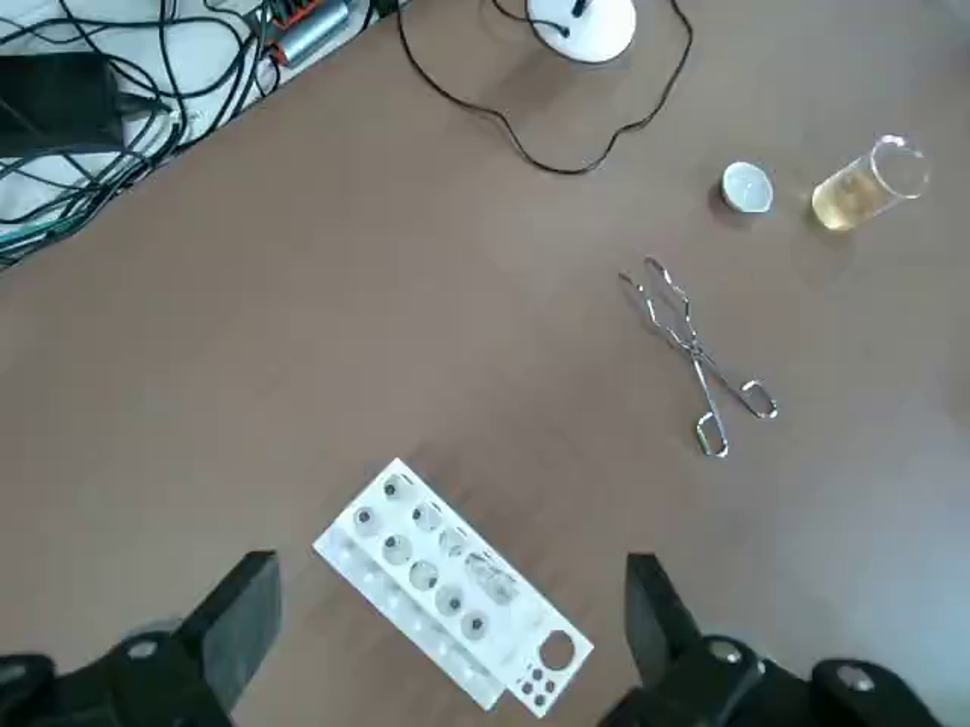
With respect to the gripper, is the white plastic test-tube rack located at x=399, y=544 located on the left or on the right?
Compared with the jaws, the white plastic test-tube rack is off to the left.

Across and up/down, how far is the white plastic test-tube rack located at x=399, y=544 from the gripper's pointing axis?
The alignment correction needed for the white plastic test-tube rack located at x=399, y=544 in the gripper's frame is 6.6 centimetres to the left and 12.3 centimetres down.

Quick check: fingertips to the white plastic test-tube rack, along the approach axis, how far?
To be level with the white plastic test-tube rack, the gripper must still advance 29.1 centimetres.

